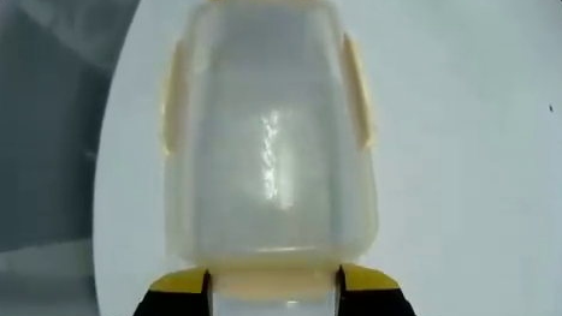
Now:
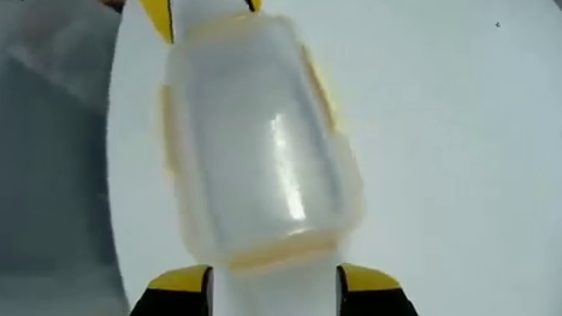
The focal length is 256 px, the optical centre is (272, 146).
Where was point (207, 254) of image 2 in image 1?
hidden
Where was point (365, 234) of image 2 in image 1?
hidden
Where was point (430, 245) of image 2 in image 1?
out of view
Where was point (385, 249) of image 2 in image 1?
out of view
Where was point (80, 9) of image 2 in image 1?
out of view
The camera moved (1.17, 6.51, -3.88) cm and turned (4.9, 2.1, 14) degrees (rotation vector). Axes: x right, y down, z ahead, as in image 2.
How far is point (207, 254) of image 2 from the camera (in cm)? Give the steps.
Match in image 1: hidden, so can't triangulate
Depth ≈ 19.9 cm
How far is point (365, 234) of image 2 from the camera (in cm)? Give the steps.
Match in image 1: hidden, so can't triangulate
Depth ≈ 19.1 cm
